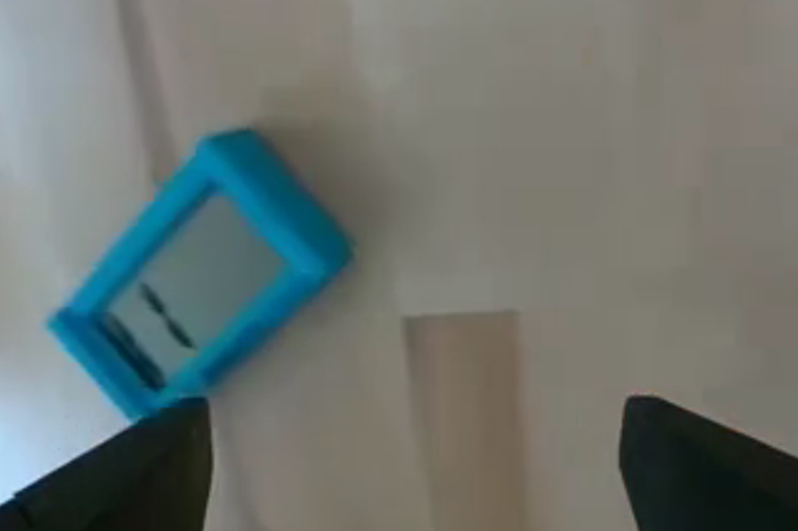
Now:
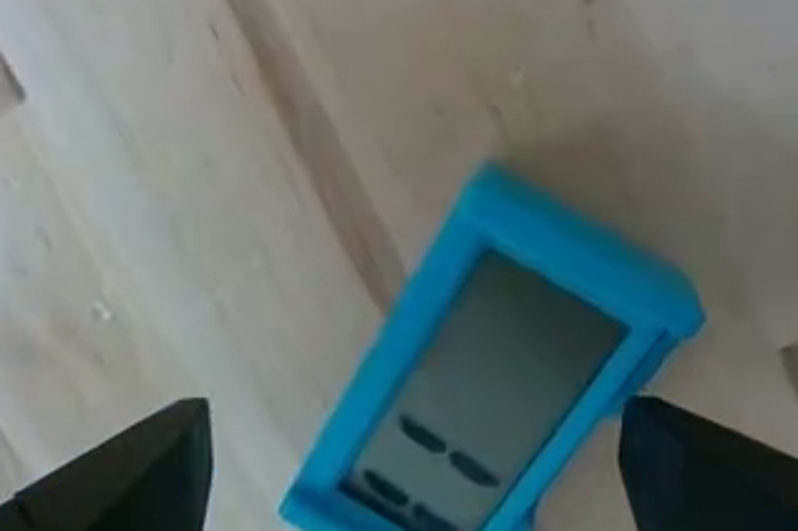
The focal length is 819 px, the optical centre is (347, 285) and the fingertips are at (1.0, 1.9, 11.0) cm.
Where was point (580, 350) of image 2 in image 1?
[258, 274]
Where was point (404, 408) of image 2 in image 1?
[143, 278]
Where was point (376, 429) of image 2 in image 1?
[123, 287]
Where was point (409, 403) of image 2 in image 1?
[147, 276]
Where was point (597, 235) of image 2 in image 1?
[296, 202]
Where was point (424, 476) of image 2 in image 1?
[147, 329]
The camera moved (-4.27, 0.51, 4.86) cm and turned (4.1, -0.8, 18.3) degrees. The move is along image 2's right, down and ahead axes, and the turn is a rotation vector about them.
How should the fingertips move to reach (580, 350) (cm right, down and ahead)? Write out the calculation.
Same point in image 1: (258, 274)
Lens distortion: small
With the camera's turn undone = (258, 274) rotated by (-4.1, 0.8, -18.3) degrees = (279, 358)
Parallax in x = 279 - 580 = -301 px
Pixels from centre = 279 - 347 = -68 px
Depth = (focal length × move right - pixels from centre × move ahead) / parallax = (819 × (-4.27) - (-68) × 4.86) / (-301) = (-3497.13 - (-330.48)) / (-301) = -3166.65 / (-301) = 10.5 cm
Right of the camera = (x - centre x) × depth / focal length = (580 - 347) × 10.5 / 819 = 3.0 cm
Down from the camera = (y - centre y) × depth / focal length = (350 - 285) × 10.5 / 819 = 0.8 cm
Offset = (right, down, depth) - fingertips = (3.0, 0.8, 10.5) - (1.0, 1.9, 11.0) = (2.0, -1.1, -0.5) cm
Between the fingers? maybe
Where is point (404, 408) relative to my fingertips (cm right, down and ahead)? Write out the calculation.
Same point in image 1: (143, 278)
Lens distortion: small
With the camera's turn undone = (143, 278) rotated by (-4.1, 0.8, -18.3) degrees = (171, 398)
Parallax in x = 171 - 404 = -233 px
Pixels from centre = 171 - 347 = -176 px
Depth = (focal length × move right - pixels from centre × move ahead) / parallax = (819 × (-4.27) - (-176) × 4.86) / (-233) = (-3497.13 - (-855.36)) / (-233) = -2641.77 / (-233) = 11.3 cm
Right of the camera = (x - centre x) × depth / focal length = (404 - 347) × 11.3 / 819 = 0.8 cm
Down from the camera = (y - centre y) × depth / focal length = (408 - 285) × 11.3 / 819 = 1.7 cm
Offset = (right, down, depth) - fingertips = (0.8, 1.7, 11.3) - (1.0, 1.9, 11.0) = (-0.2, -0.2, 0.3) cm
Between the fingers? yes
